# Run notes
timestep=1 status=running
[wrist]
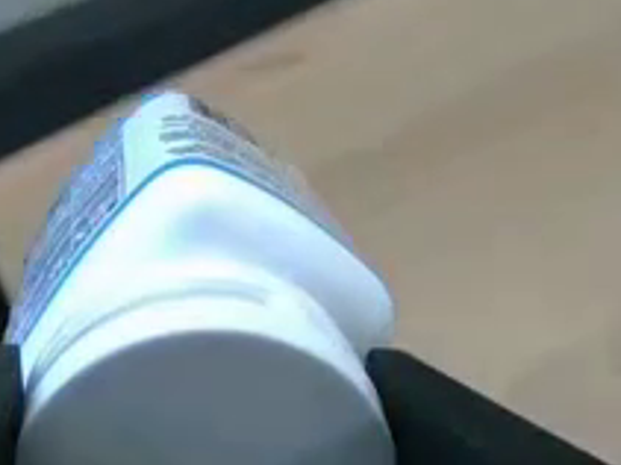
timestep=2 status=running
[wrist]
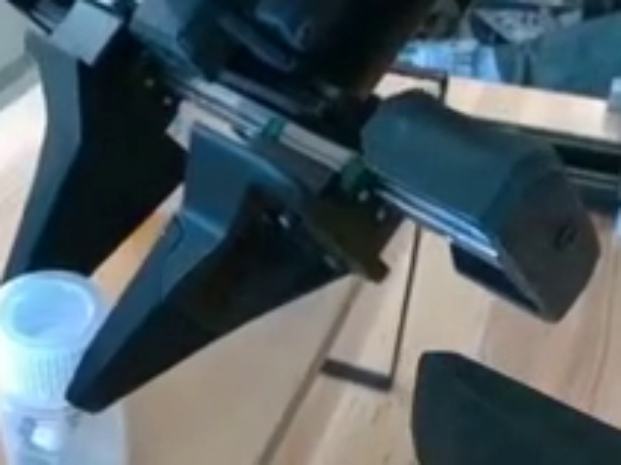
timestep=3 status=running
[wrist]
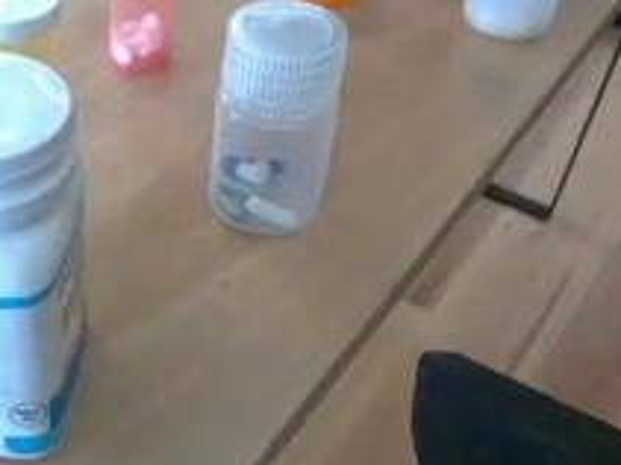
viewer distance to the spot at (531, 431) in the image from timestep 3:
0.09 metres.
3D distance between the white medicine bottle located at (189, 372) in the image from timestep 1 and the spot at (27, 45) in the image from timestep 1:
1.07 metres.
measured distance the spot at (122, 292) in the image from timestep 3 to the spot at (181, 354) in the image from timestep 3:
0.03 metres.
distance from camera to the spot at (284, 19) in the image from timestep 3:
0.26 metres.
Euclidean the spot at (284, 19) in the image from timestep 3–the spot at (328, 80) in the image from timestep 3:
0.02 metres.
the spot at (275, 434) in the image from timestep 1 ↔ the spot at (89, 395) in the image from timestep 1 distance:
0.02 metres.
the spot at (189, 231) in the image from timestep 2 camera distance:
0.23 metres.
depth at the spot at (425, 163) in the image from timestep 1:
0.31 metres.
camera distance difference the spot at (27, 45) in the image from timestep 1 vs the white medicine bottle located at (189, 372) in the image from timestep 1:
1.00 metres.
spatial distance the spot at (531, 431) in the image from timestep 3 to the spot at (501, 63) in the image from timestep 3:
0.30 metres.
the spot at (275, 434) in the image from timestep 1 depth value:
0.09 metres.
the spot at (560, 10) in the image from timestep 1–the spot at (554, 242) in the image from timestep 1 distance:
0.08 metres.
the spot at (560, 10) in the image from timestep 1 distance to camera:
0.34 metres.
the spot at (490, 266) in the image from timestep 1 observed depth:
0.31 metres.
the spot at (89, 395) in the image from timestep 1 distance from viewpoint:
0.09 metres.
